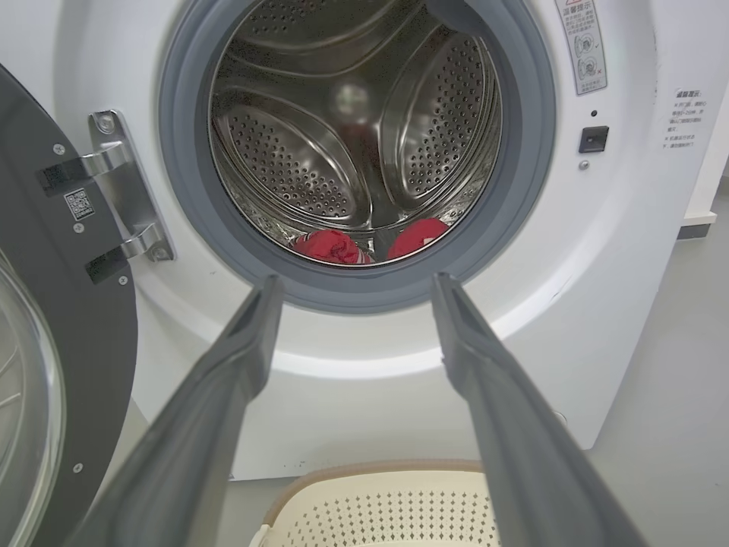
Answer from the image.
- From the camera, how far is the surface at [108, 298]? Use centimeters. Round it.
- 31 cm
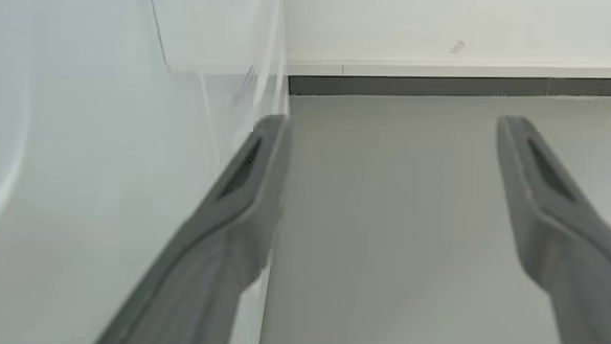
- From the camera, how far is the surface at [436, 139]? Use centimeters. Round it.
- 88 cm
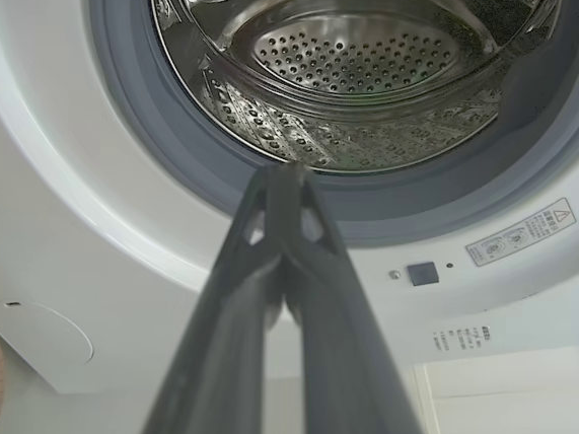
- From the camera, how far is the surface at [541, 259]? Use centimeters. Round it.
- 40 cm
